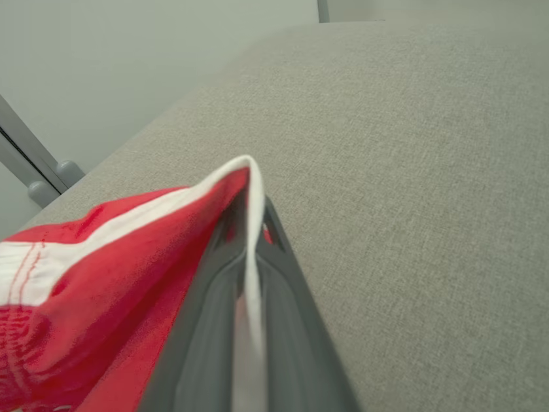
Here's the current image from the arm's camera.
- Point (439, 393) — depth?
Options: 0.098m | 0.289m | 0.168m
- 0.168m
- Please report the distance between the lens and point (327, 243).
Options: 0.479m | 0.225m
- 0.225m
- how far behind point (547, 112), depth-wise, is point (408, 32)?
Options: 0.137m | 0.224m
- 0.137m
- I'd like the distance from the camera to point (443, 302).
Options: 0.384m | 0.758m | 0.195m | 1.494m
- 0.195m
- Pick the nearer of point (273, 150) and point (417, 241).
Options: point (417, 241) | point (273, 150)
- point (417, 241)
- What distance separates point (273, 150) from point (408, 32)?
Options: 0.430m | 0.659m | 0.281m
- 0.281m
